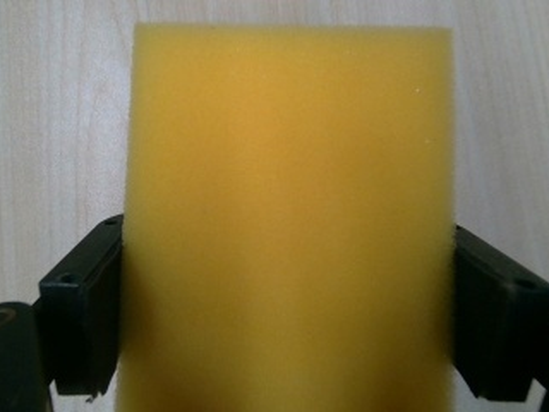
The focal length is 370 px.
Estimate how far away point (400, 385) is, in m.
0.072
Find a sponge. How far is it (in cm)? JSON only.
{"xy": [290, 213], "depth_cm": 7.1}
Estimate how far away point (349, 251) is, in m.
0.071
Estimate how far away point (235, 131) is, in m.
0.071
